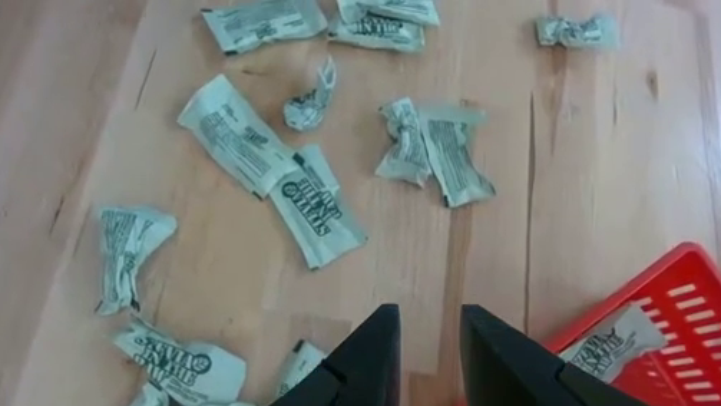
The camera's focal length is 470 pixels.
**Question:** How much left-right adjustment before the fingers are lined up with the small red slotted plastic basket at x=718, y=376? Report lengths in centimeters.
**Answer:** Around 14.3 cm to the right.

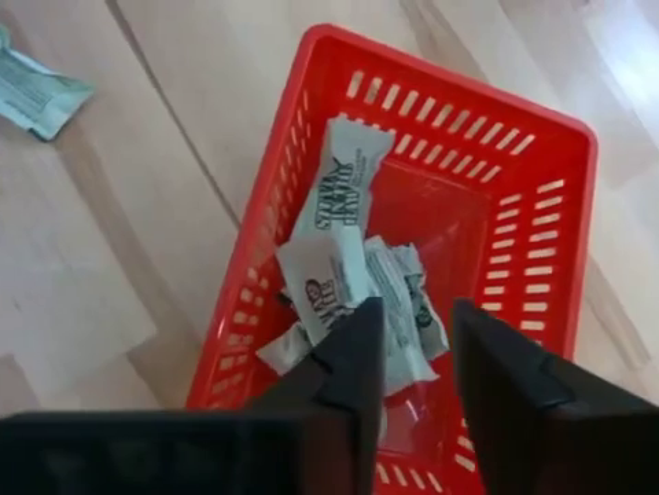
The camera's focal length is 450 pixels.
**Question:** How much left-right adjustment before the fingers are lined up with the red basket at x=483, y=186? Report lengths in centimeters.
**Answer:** Around 3.3 cm to the right.

